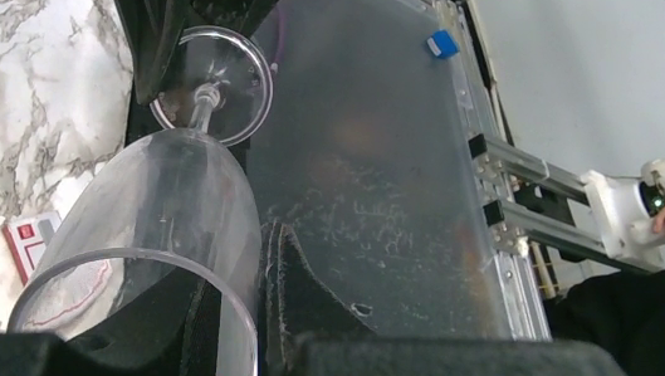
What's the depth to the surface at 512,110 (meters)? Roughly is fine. About 2.57 meters from the camera.
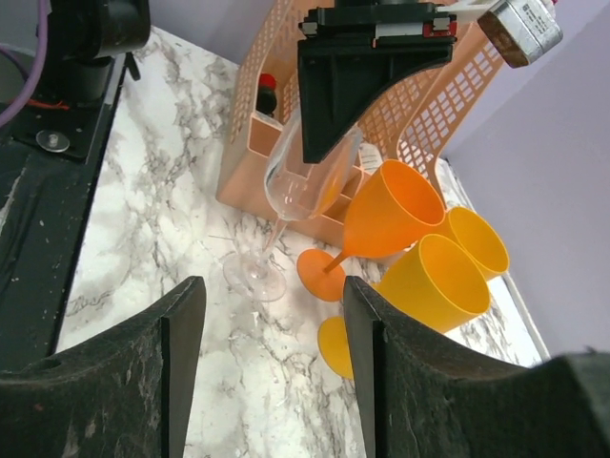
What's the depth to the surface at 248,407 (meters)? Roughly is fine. About 0.37 meters from the camera.
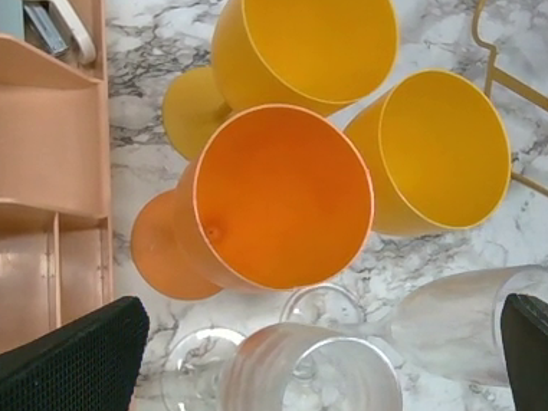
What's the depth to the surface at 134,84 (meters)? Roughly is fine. About 0.43 meters from the camera.
